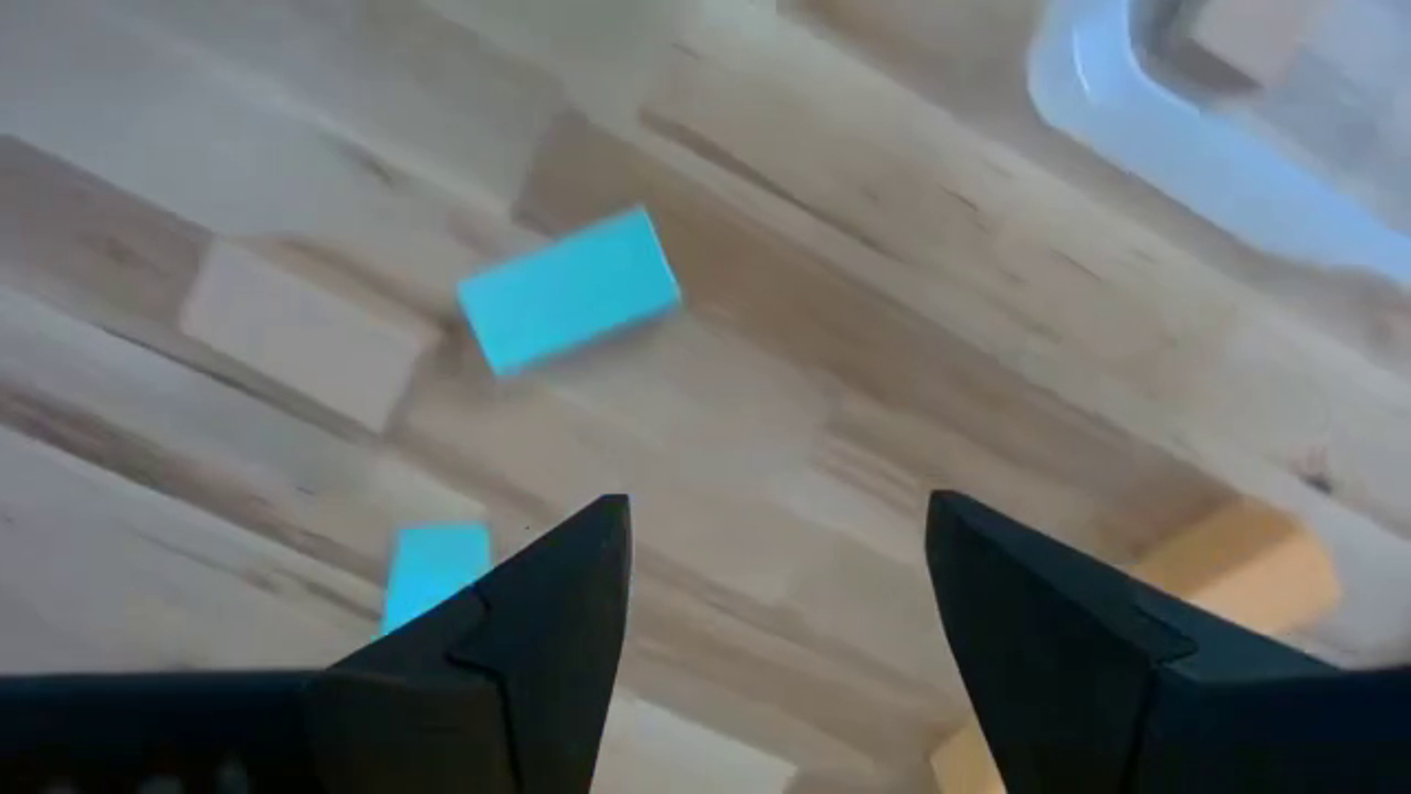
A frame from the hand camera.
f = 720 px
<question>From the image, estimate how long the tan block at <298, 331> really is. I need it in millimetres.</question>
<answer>71 mm</answer>
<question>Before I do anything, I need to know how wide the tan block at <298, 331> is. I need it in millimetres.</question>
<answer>34 mm</answer>
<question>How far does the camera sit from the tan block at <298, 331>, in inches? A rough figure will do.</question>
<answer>9 in</answer>
